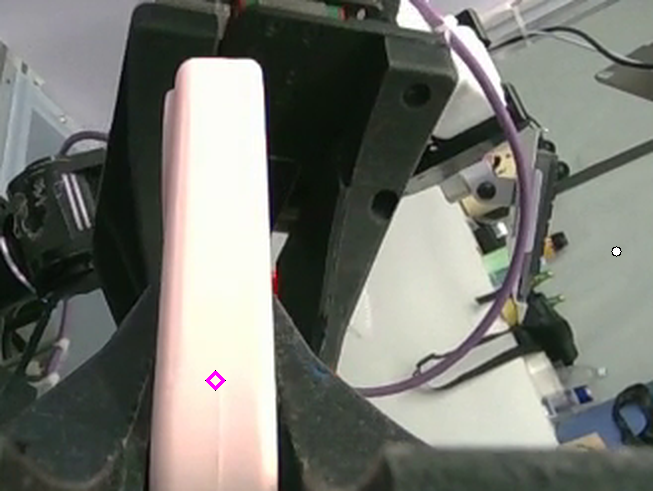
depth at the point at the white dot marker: 2.865 metres
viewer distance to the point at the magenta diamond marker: 0.078 metres
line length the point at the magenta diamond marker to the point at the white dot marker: 2.964 metres
